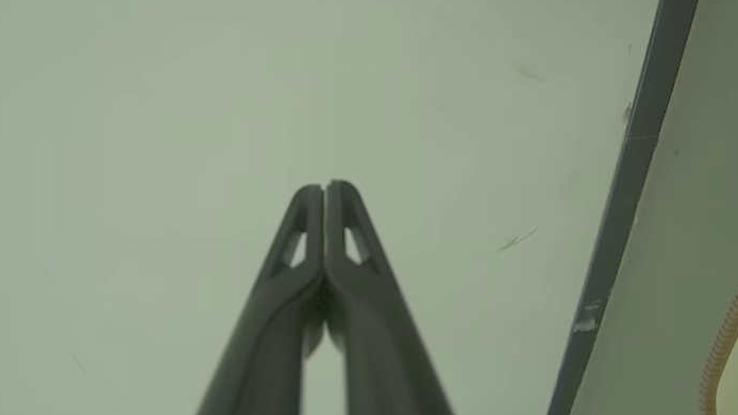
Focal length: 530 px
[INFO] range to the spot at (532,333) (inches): 36.2
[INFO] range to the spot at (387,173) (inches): 26.3
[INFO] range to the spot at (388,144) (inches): 25.2
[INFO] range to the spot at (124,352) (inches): 29.2
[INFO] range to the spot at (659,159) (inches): 28.1
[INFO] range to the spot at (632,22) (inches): 24.0
